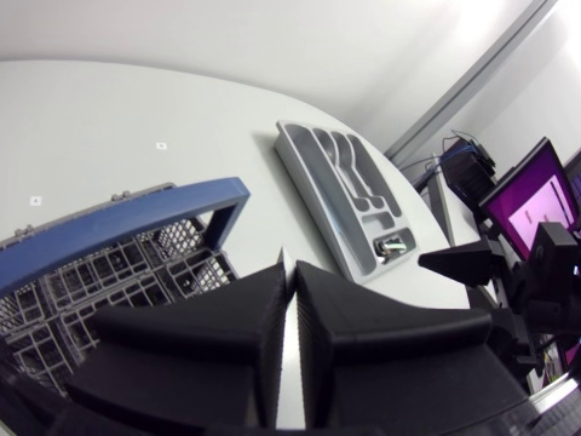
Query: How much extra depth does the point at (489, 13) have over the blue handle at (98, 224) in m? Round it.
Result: Roughly 0.54 meters
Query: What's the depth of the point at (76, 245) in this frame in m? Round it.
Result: Roughly 0.09 meters
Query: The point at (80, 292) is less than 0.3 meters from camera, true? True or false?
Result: True
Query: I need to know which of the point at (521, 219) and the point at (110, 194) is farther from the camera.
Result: The point at (521, 219)
